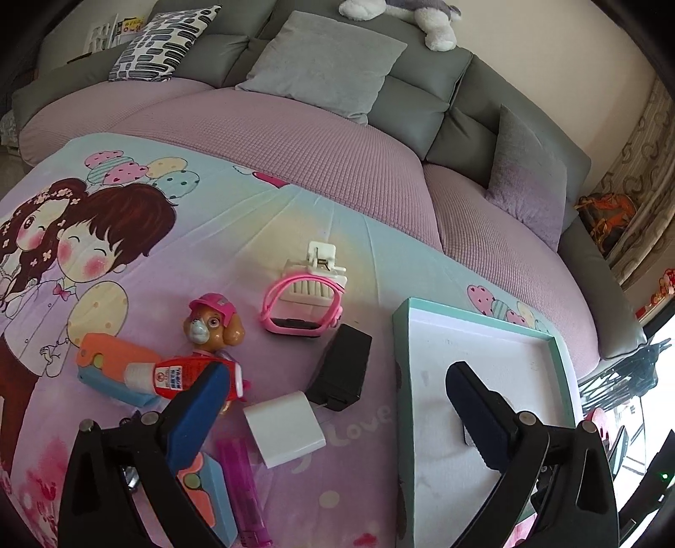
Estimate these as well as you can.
Identify whichever of the white clip at (319,270) and the puppy toy at (213,325) lies farther from the camera. Answer in a sentence. Answer: The white clip is further.
I'd like the distance from the camera to the black adapter at (342,373). A rough figure will do. Tell me briefly. Answer: 16cm, roughly.
Give me the depth of the pink watch at (302,310). A rough figure will do. Tell me briefly. Answer: About 22cm from the camera.
Range to the tray at (401,380)? A rough figure will do. Tell me briefly. Answer: Roughly 19cm.
I'd like the distance from the camera to the spot at pixel (330,373). A rough figure will do. Answer in a sentence. Answer: It's 15cm away.
What's the camera's distance to the spot at pixel (403,280)? A rough figure will do. Tell me briefly. Answer: Around 28cm.
Checking: how far is the white charger at (285,428) from my camera right now? A rough figure will do. Answer in a sentence. Answer: That's 14cm.
